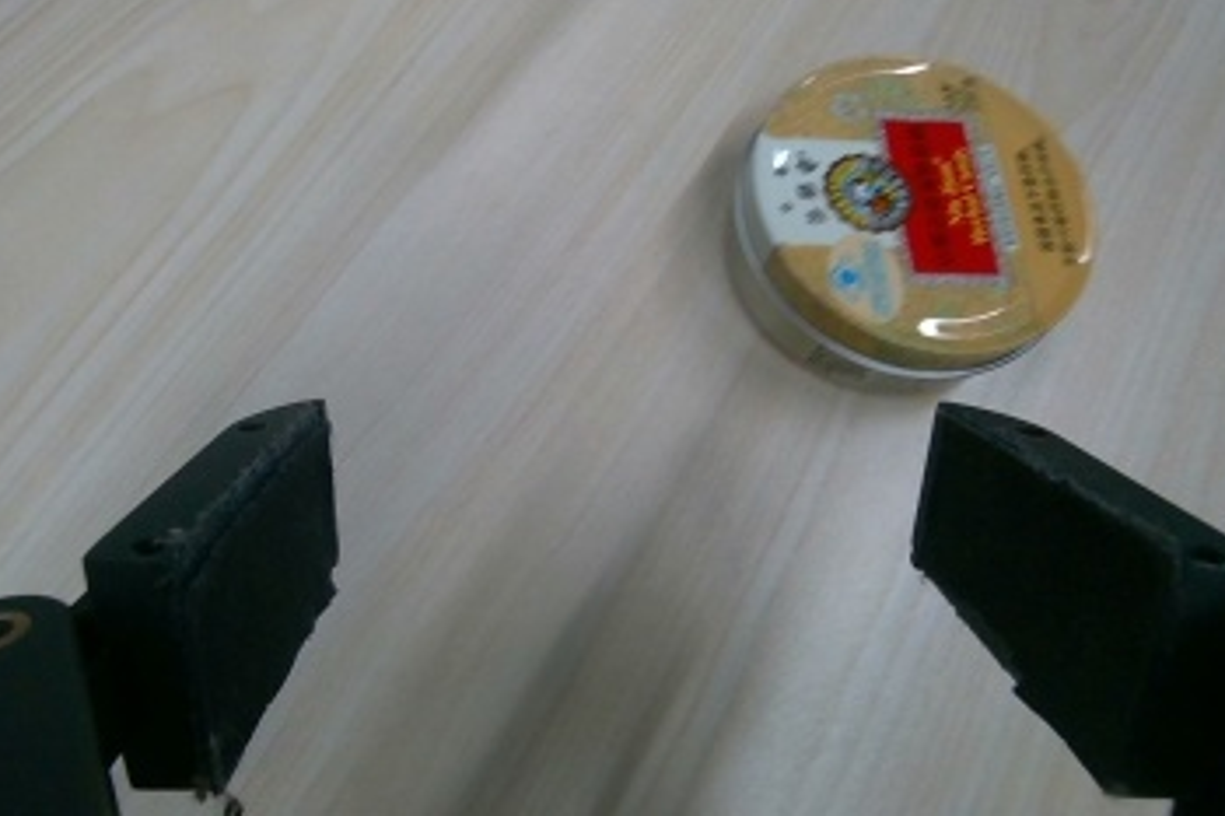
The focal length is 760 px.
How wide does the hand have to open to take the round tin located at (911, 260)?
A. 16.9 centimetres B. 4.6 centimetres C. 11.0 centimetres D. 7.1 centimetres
D
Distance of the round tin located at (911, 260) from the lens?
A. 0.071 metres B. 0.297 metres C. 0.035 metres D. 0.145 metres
D
